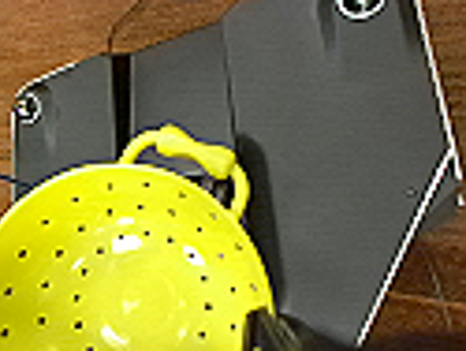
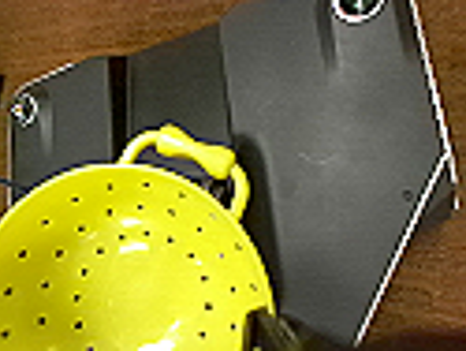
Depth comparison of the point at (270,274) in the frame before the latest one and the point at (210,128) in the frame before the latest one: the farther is the point at (210,128) in the frame before the latest one.
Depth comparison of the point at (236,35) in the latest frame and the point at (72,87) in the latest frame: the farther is the point at (72,87) in the latest frame.
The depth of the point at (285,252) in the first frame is 383 millimeters.
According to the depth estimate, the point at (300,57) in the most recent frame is 416 millimeters from the camera.
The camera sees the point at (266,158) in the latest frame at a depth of 409 millimeters.
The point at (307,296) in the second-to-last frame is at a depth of 370 millimeters.
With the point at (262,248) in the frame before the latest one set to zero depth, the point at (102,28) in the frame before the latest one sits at 393 millimeters.
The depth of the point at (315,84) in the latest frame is 406 millimeters.
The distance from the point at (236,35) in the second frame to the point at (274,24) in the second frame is 51 millimeters.
